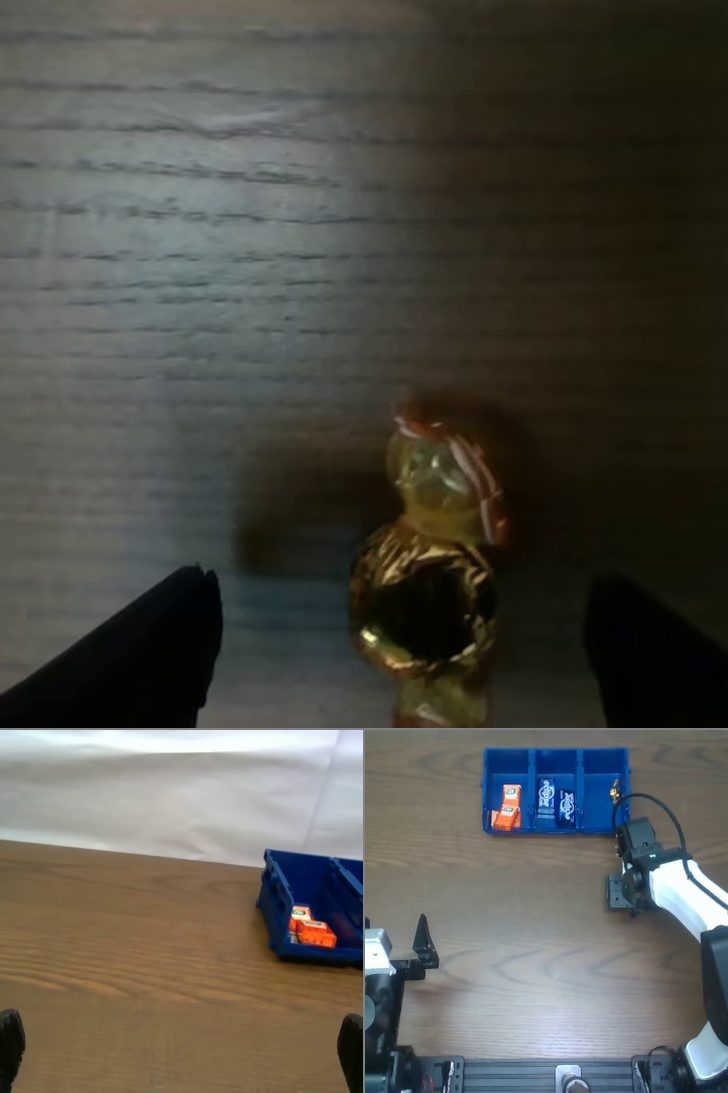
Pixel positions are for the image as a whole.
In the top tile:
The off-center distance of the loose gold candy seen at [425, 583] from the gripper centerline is 2 millimeters right.
